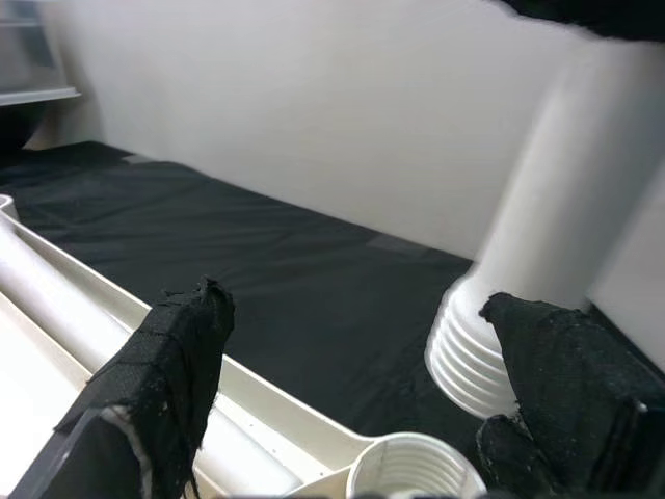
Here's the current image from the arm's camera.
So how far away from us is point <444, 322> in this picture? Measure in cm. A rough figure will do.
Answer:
20 cm
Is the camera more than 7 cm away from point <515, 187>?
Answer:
yes
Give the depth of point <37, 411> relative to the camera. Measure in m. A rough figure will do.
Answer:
0.24 m
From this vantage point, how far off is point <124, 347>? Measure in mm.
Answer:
72 mm
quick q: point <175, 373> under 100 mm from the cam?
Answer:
yes
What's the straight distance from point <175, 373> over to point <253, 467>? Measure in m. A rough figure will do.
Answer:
0.14 m
